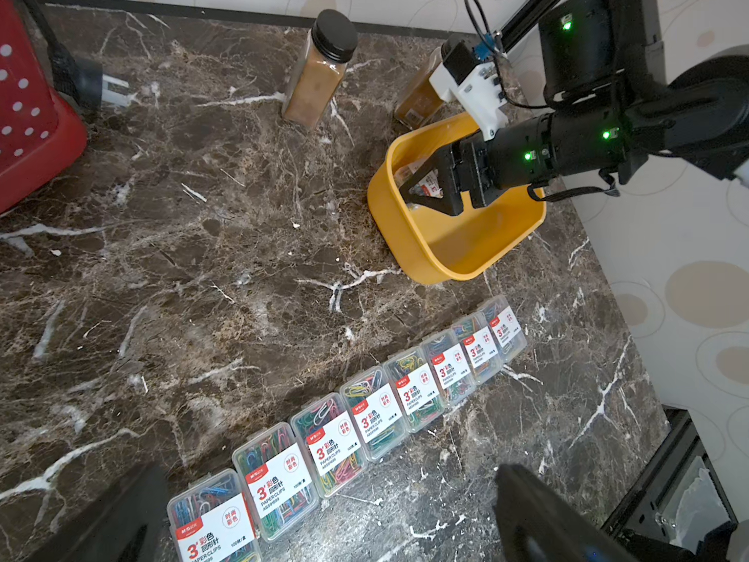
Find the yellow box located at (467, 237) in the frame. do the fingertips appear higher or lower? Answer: lower
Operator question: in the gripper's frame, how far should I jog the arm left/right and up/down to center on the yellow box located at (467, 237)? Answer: right: 18.9 cm; down: 6.9 cm
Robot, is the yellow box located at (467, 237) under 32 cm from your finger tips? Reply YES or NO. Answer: NO
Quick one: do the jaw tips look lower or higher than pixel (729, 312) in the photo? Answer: lower
